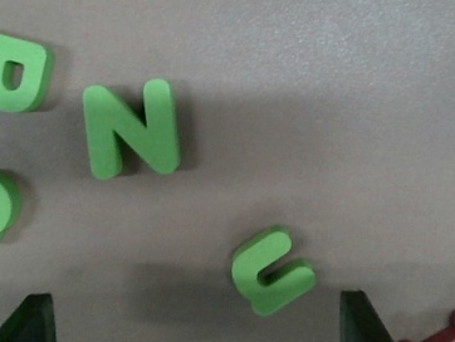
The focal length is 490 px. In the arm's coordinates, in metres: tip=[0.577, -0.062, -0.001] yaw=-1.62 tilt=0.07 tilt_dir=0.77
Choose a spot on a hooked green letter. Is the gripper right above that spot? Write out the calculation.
Hooked green letter: at (249, 274)
Spot straight below the gripper: (200, 291)
Error right in the image ≈ 0.018 m
Error up in the image ≈ 0.009 m
Image right, in the arm's axes = (cos(yaw), sin(yaw)) = (cos(-1.62), sin(-1.62)) = (-0.049, -0.999)
Image up, in the arm's axes = (-sin(yaw), cos(yaw)) = (0.999, -0.049)
Move = error right * image right + error up * image up = 0.018 * (-0.049, -0.999) + 0.009 * (0.999, -0.049) = (0.008, -0.018) m
New position = tip + move = (0.577, -0.062) + (0.008, -0.018) = (0.585, -0.080) m
Distance to move = sqrt(0.008^2 + (-0.018)^2) = 0.01970 m
Lined up (within 0.02 m)? 0.01970 < 0.02, so yes
